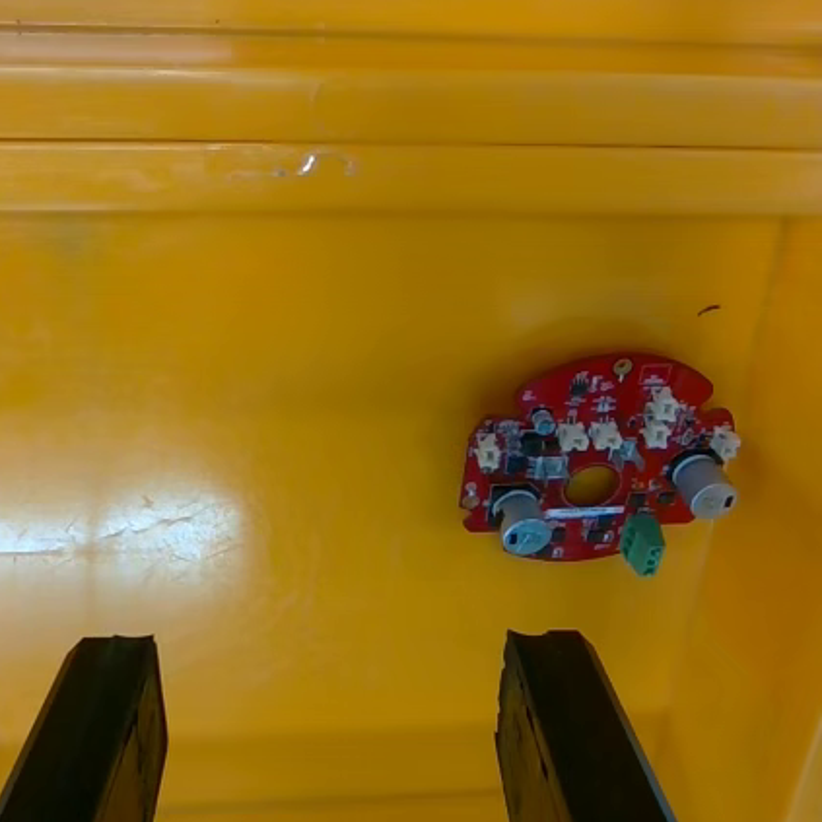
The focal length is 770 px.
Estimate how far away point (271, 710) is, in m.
0.30
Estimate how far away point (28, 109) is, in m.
0.15
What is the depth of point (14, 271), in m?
0.23
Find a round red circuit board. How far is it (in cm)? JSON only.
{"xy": [632, 418], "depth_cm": 24.7}
